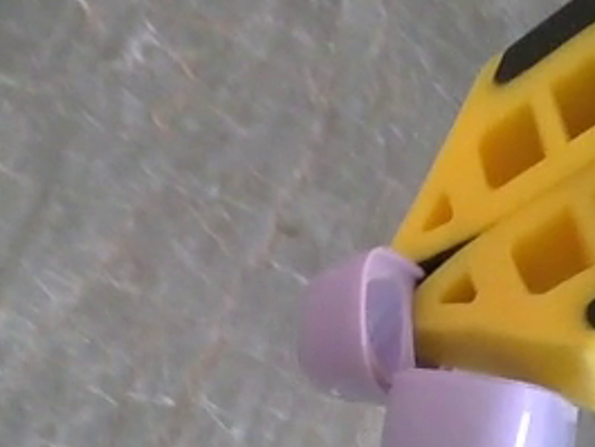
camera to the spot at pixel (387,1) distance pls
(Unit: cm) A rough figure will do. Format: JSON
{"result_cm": 49}
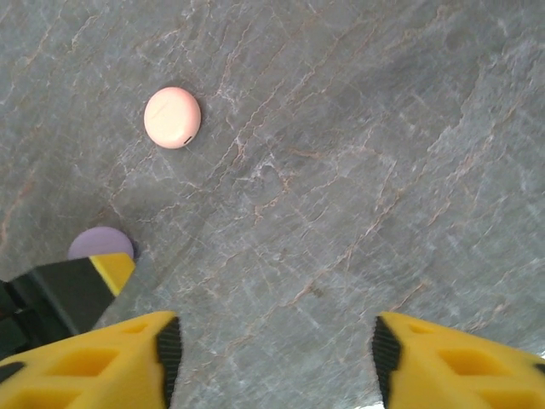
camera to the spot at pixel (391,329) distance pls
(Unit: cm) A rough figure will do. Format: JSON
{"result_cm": 8}
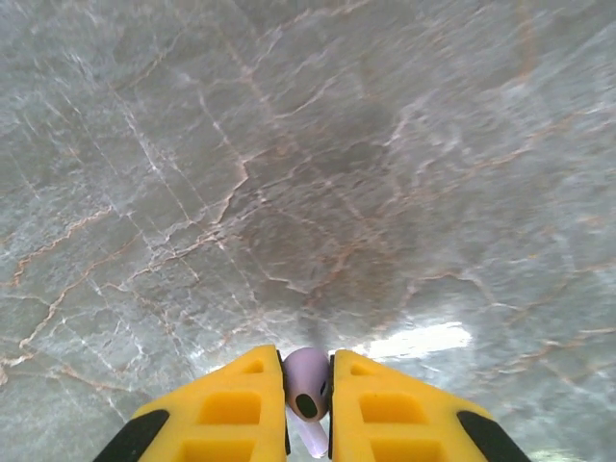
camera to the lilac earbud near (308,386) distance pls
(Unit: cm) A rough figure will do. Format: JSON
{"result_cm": 9}
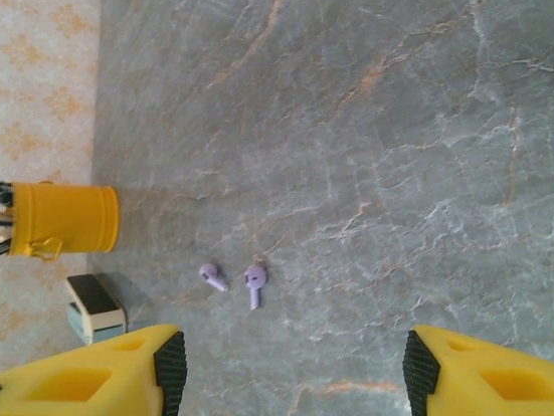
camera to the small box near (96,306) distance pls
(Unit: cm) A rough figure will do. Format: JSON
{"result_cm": 50}
